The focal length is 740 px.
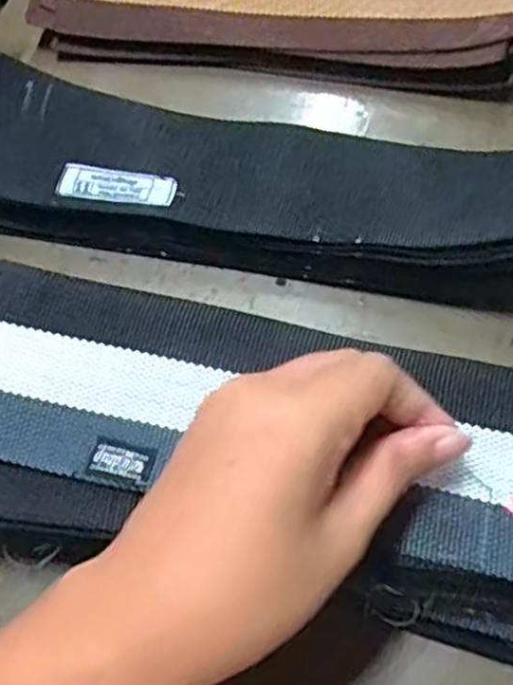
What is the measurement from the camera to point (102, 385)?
0.964ft

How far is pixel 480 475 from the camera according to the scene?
0.859 ft

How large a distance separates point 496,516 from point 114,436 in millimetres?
140

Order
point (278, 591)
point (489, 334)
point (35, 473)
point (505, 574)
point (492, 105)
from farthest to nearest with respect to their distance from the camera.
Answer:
point (492, 105), point (489, 334), point (35, 473), point (505, 574), point (278, 591)

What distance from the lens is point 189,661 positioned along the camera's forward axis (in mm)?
208

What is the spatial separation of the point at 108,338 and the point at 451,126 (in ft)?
0.776

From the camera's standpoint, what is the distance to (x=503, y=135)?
0.404 meters

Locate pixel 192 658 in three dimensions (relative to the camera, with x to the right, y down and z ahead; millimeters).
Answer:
(-17, 86, 208)

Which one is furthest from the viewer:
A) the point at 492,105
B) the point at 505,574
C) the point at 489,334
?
the point at 492,105

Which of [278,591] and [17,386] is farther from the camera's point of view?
[17,386]

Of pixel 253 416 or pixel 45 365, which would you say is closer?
pixel 253 416

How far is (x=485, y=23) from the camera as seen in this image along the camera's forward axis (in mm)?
400

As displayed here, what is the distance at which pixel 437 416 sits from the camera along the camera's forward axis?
246 millimetres

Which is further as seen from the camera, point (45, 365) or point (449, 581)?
point (45, 365)

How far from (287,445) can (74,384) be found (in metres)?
0.120

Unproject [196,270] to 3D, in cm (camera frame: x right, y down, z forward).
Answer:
(-3.1, -3.7, 37.8)

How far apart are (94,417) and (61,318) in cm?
4.4

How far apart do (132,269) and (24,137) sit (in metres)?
0.089

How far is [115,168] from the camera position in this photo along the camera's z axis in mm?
377

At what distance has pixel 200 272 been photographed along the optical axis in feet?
1.236

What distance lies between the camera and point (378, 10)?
419 millimetres

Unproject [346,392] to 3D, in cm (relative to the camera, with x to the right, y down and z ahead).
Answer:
(2.7, 1.5, 21.8)

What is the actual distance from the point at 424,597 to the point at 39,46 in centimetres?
39.3
